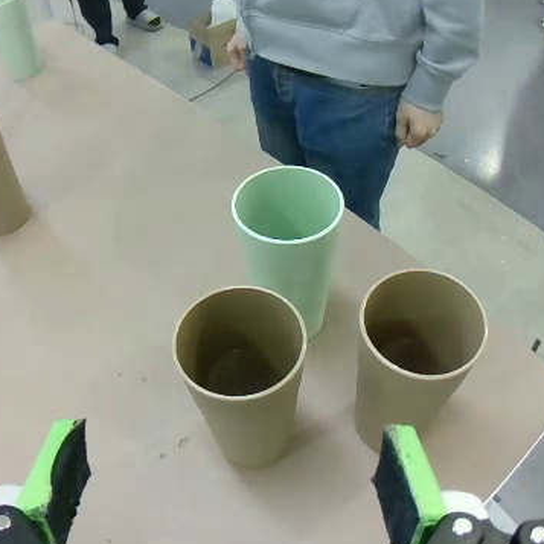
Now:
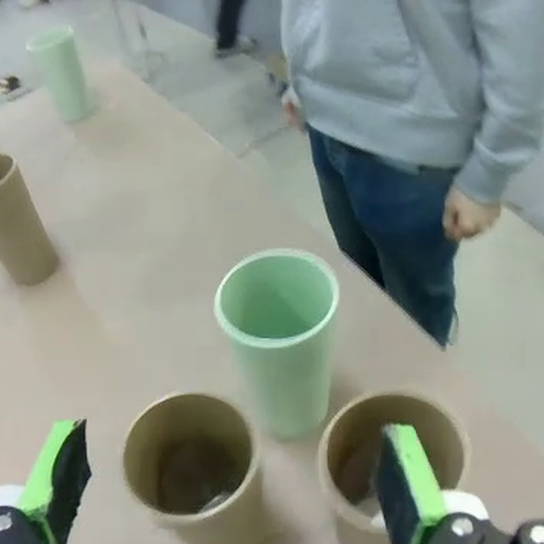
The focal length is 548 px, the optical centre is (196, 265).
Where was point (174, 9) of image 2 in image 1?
out of view
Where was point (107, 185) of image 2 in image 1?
[68, 135]
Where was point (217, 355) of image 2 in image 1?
[207, 281]
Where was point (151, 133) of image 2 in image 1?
[106, 85]
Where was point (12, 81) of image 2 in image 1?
out of view
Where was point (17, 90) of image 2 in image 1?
out of view
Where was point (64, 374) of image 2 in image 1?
[55, 314]
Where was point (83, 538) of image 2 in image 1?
[103, 470]
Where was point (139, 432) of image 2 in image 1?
[180, 333]
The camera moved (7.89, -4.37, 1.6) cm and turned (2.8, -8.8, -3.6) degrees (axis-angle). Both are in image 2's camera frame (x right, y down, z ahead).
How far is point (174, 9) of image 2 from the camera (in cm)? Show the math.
In image 1: out of view, so can't triangulate
Depth by eye ≈ 389.3 cm
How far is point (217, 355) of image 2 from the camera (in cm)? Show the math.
In image 1: (207, 281)
Lens distortion: small
Without the rotation = (207, 281) rotated by (-2.8, 8.8, 3.6) degrees = (290, 312)
Parallax in x = 290 - 217 = 73 px
Pixels from centre = 290 - 196 = 94 px
Depth = (focal length × move right - pixels from centre × move ahead) / parallax = (548 × 7.89 - 94 × 1.6) / 73 = (4323.72 - 150.4) / 73 = 4173.32 / 73 = 57.2 cm
